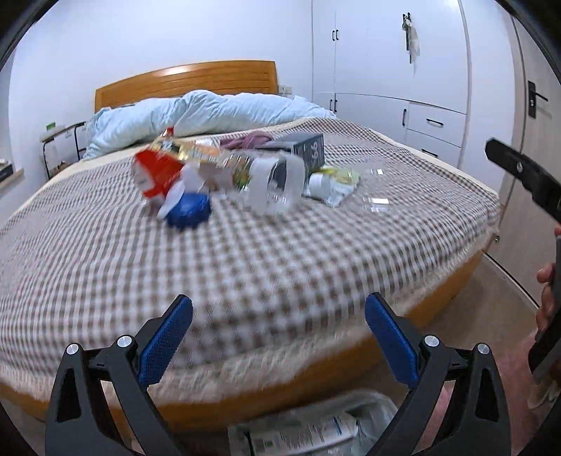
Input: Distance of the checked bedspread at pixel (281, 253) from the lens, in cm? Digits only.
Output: 17.8
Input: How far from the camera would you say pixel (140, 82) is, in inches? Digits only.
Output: 47.9
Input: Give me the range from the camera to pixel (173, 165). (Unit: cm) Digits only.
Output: 22.3
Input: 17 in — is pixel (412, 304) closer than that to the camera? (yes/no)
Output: yes
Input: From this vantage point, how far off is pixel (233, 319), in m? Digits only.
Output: 0.128
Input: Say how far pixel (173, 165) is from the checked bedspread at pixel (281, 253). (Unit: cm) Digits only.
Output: 16.5
